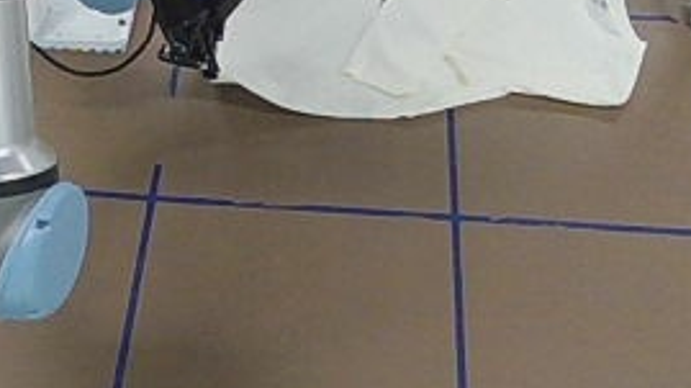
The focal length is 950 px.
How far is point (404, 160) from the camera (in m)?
1.296
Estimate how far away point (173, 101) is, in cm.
135.4
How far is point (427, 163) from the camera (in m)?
1.295
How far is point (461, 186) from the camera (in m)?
1.267
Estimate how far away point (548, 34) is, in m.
1.440
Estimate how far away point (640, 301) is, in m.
1.166
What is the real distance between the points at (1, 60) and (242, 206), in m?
0.567
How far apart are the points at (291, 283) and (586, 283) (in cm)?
36.8
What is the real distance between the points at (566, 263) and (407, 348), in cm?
24.2
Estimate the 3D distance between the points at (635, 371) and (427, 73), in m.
0.516
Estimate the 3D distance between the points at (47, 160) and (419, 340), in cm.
54.5
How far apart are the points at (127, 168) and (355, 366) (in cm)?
41.8
